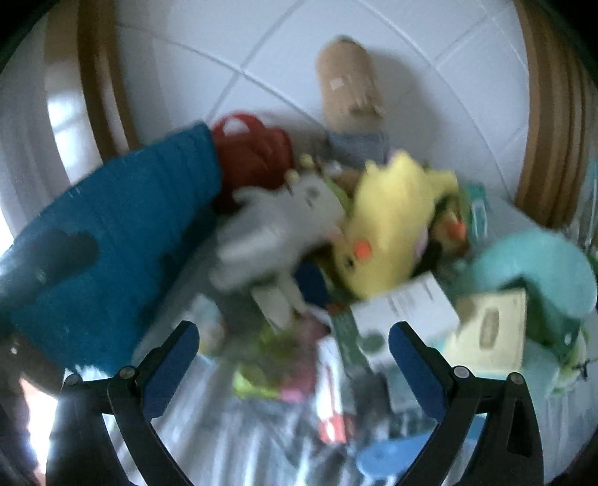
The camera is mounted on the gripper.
In this image, which is closer: the yellow plush seen at x=392, y=228 or the grey plush seen at x=276, y=228? Answer in a sentence. Answer: In this photo, of the yellow plush seen at x=392, y=228 and the grey plush seen at x=276, y=228, the one closer to the camera is the yellow plush.
Which object, point x=477, y=150 or the tan plush seen at x=351, y=86, has more distance to the camera? Answer in a sentence. Answer: Measured from the camera, the farther of point x=477, y=150 and the tan plush seen at x=351, y=86 is point x=477, y=150.
How much further away from here is the red handled bag seen at x=254, y=149 than point x=110, y=195? Answer in a sentence. Answer: The extra depth of the red handled bag seen at x=254, y=149 over point x=110, y=195 is 288 mm.
Let me check the distance from the red handled bag seen at x=254, y=149 to the grey plush seen at x=276, y=228. Reply in plain English. Answer: Straight-line distance, the red handled bag seen at x=254, y=149 to the grey plush seen at x=276, y=228: 338 mm.
Which one is farther, camera-wise: point x=350, y=267 or point x=451, y=175? Answer in a sentence. Answer: Comparing point x=350, y=267 with point x=451, y=175, the object at greater depth is point x=451, y=175.
I'd like to know which is nearer the camera: point x=281, y=134 or point x=278, y=347. Answer in a sentence. Answer: The nearer to the camera, of point x=281, y=134 and point x=278, y=347, is point x=278, y=347.
Range to point x=400, y=143? Answer in a sentence. Answer: From the viewpoint of this photo, point x=400, y=143 is 613 mm away.
